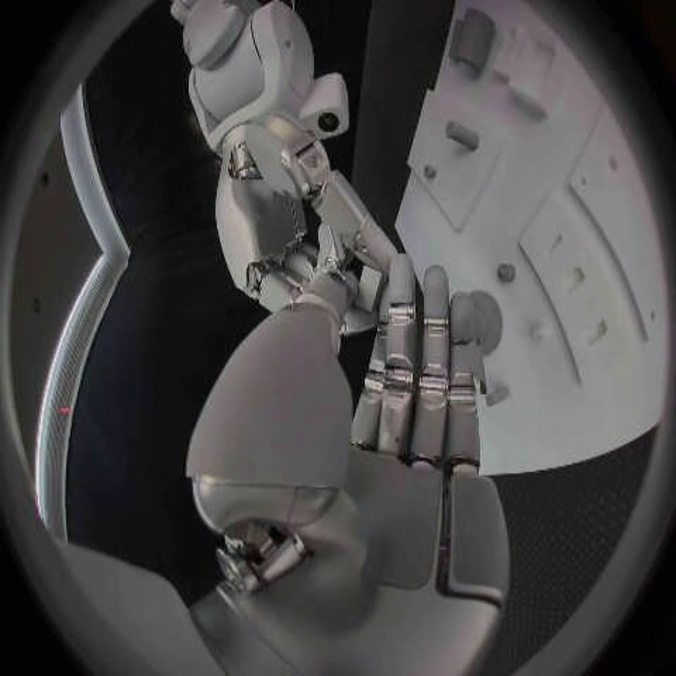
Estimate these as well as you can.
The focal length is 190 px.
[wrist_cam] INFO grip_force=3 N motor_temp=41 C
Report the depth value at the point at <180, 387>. 644 millimeters
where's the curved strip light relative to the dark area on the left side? The strip light is just to the left of the dark area.
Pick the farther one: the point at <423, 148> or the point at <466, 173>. The point at <423, 148>
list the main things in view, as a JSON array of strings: ["robot hand in the foreground", "second robot hand and arm", "white board", "grey cylindrical parts", "strip light", "dark textured surface"]
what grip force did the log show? 3 N
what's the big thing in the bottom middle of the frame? It's a grey robot hand with jointed metal fingers.
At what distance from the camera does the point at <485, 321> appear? 165 millimeters
